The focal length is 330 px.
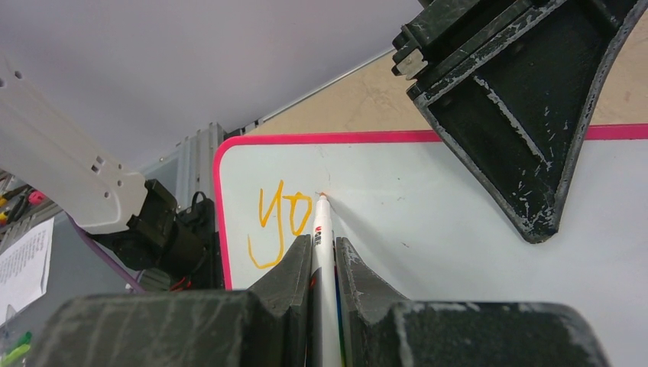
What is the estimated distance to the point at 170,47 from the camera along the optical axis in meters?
0.526

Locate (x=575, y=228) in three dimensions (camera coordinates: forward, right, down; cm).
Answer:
(13.0, 9.7, 1.6)

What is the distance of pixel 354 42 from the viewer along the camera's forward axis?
60.0 centimetres

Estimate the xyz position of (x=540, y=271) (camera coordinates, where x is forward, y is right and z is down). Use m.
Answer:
(0.138, 0.089, 0.035)

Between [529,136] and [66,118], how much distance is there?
343 millimetres

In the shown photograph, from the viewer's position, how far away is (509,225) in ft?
0.467

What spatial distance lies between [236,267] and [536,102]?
0.192 m

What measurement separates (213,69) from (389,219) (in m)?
0.517

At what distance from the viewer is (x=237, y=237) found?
0.216 m

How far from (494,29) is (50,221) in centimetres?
89.2

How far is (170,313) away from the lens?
33mm

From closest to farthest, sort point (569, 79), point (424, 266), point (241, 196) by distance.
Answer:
point (569, 79) → point (424, 266) → point (241, 196)

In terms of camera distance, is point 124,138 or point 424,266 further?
point 124,138

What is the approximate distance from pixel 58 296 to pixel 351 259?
25.87 inches

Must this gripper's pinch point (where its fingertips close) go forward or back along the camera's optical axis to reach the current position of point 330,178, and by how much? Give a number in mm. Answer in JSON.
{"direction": "forward", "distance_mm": 28}

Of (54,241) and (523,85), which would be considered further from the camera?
(54,241)

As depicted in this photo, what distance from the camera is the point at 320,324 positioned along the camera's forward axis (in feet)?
0.310

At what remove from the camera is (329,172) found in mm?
176

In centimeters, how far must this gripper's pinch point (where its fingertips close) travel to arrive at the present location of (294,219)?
4.9

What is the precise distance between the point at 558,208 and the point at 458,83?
0.064 metres

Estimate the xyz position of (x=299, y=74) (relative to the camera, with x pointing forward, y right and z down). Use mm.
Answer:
(619, -58, -212)

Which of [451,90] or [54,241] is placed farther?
[54,241]

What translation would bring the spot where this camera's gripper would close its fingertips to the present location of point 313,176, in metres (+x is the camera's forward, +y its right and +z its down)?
(0.032, -0.007, -0.033)

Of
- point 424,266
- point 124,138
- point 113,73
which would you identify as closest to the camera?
point 424,266

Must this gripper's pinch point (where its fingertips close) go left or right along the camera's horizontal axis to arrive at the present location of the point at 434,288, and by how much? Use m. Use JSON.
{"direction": "right", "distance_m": 0.053}

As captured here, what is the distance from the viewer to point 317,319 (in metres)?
0.096

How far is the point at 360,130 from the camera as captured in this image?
1.583ft
